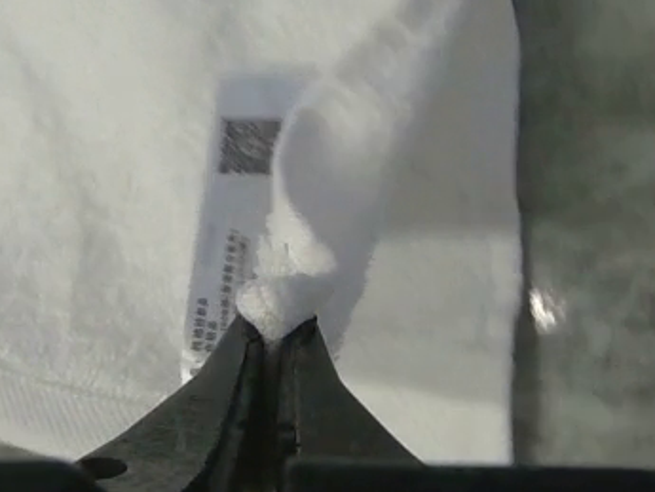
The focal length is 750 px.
How long would a straight line from the spot at pixel <133, 48> to the spot at pixel <564, 380> be, in inches? Leave out the unit.
7.0

camera to the spot at pixel <133, 48> distance pls
(Unit: inches) Leave out the unit.
10.1

does the spot at pixel <439, 164> exceed 4 inches in distance from the camera
Answer yes or no.
Yes

I'd like to know the distance between the spot at pixel <312, 373> and the spot at pixel <88, 94>. (Unit: inches) Leave out the unit.
7.8

What's the 3D distance the spot at pixel <578, 124> to the spot at pixel <439, 164>, in inches? Leave out the unit.
1.5

Range to the spot at pixel <564, 380>, in inches? Leave out the unit.
8.7

